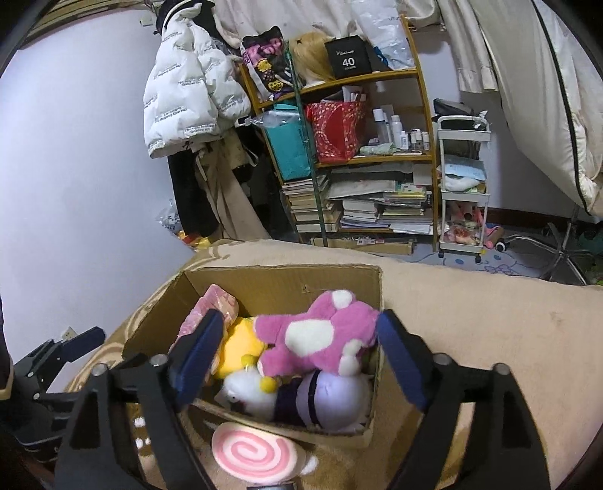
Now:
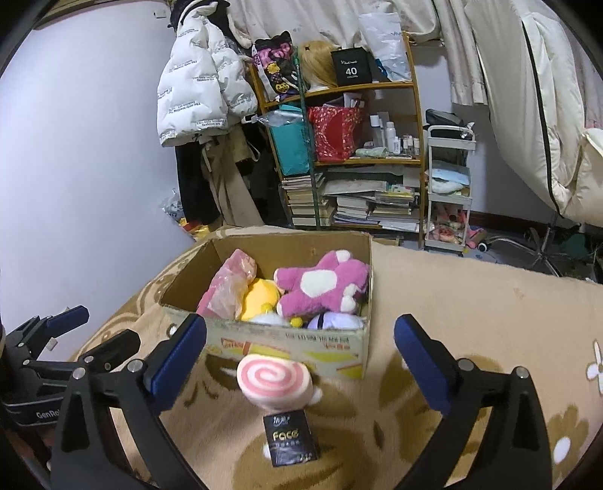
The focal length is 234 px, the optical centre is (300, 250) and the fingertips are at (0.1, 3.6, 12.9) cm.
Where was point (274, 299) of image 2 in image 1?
[258, 349]
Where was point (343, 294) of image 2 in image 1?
[342, 353]
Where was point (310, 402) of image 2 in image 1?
[302, 472]
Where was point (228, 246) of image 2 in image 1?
[203, 279]
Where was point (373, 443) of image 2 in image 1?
out of view
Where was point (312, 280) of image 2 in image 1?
[300, 333]
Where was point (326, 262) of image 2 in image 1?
[319, 307]
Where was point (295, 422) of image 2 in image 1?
out of view
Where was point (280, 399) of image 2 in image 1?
[261, 480]
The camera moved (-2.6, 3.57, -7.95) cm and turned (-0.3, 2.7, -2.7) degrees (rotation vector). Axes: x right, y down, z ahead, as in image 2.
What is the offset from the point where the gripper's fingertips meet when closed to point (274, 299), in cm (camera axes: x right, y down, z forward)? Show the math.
In image 1: (258, 349)
Lens distortion: too large to triangulate
Estimated depth ~ 32.3 cm
Right of the camera ~ -3.7 cm
Down from the camera ~ 6.9 cm
From the fingertips = (right, down, depth) - fingertips = (-3.7, 6.9, 32.3) - (0.1, 3.6, 12.9) = (-3.8, 3.3, 19.4) cm
Between the fingers? no
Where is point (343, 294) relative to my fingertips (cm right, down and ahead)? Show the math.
In image 1: (342, 353)
Lens distortion: too large to triangulate
Estimated depth ~ 26.3 cm
Right of the camera ~ 4.9 cm
Down from the camera ~ 5.2 cm
From the fingertips = (right, down, depth) - fingertips = (4.9, 5.2, 26.3) - (0.1, 3.6, 12.9) = (4.8, 1.6, 13.4) cm
Between the fingers? no
